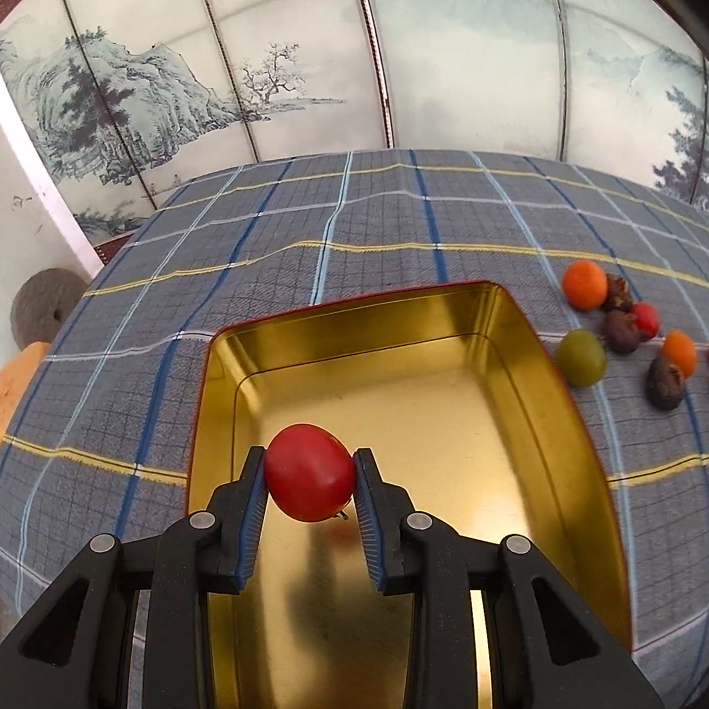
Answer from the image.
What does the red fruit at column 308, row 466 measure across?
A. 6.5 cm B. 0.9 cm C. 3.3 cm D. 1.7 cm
C

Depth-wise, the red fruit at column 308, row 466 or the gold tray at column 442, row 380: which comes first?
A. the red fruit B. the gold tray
A

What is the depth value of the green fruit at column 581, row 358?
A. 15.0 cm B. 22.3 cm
A

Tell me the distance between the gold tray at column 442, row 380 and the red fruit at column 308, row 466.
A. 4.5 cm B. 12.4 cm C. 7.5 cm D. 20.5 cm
B

